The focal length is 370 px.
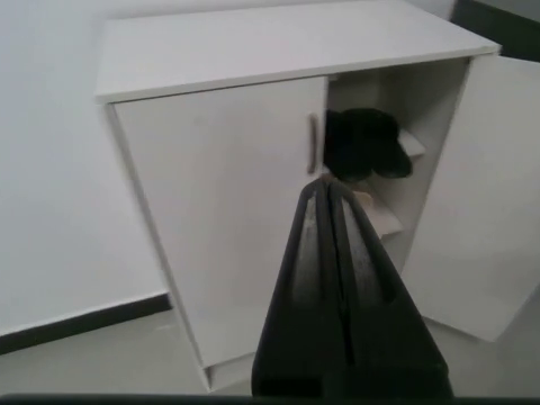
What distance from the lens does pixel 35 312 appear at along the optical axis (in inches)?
37.54

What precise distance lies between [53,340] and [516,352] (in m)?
1.256

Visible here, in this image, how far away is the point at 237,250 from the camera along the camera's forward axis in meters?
0.590

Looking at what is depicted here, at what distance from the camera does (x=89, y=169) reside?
74.0 centimetres

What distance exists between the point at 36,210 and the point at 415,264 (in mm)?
793

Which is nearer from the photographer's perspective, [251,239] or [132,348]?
[251,239]

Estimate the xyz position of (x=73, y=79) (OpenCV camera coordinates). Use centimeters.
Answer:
(-32.1, -20.2, 63.1)

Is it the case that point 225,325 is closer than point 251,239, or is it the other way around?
point 251,239

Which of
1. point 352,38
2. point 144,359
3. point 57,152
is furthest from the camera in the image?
point 144,359

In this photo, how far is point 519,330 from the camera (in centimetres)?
99.9

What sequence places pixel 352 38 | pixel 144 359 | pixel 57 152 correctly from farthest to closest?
pixel 144 359
pixel 57 152
pixel 352 38

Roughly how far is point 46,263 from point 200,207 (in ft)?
1.833

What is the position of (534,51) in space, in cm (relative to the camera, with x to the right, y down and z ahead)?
(43.8, -25.1, 58.0)

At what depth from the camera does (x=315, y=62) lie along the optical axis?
44.1cm

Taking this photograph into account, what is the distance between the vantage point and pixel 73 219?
2.647 ft

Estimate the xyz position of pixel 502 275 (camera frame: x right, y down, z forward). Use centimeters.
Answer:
(45.3, 14.2, 68.5)

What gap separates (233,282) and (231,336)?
0.178m

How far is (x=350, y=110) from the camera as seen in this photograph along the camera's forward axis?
0.728 meters

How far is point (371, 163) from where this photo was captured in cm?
62.7

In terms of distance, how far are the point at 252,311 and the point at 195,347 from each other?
13.1cm

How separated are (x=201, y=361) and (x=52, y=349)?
491 mm

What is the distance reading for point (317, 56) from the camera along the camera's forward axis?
45.3cm
